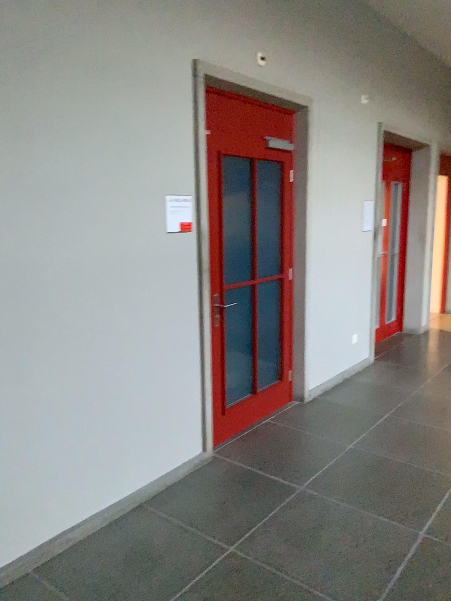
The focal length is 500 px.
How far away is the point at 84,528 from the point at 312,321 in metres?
2.59

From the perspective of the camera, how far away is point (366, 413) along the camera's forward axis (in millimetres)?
4055

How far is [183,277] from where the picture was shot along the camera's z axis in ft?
9.95

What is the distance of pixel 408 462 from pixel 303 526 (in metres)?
1.03

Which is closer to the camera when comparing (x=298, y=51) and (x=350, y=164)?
(x=298, y=51)

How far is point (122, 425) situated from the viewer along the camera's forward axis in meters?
2.72

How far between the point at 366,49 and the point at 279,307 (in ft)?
9.21

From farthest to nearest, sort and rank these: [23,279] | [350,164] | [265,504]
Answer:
1. [350,164]
2. [265,504]
3. [23,279]

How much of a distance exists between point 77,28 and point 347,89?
9.95 feet

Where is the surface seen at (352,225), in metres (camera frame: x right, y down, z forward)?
(1.27, -0.68, 4.96)

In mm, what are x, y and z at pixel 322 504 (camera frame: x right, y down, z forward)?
(543, 1178, 2787)

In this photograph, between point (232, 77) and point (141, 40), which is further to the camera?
point (232, 77)

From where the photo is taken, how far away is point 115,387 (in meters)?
2.65

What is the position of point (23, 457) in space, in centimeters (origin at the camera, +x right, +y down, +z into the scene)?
(-91, 74, 226)

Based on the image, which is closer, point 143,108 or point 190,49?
point 143,108

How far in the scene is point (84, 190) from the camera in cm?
240

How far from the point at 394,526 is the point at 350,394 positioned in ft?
6.36

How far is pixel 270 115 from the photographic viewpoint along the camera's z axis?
372 centimetres

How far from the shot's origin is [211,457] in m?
3.32

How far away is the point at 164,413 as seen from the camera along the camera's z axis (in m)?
3.00

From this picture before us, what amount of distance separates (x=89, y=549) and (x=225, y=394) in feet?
6.68

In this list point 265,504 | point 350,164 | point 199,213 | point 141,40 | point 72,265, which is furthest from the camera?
point 350,164

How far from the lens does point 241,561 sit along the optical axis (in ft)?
7.63
